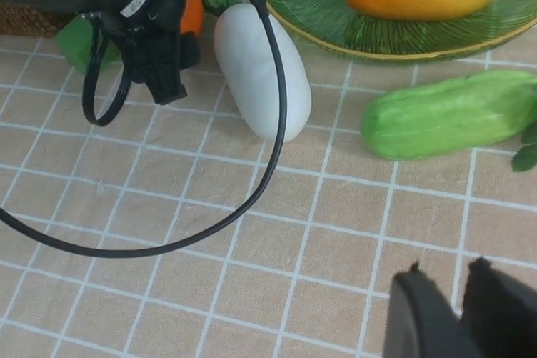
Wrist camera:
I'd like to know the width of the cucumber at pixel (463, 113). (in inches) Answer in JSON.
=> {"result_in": 1.8}
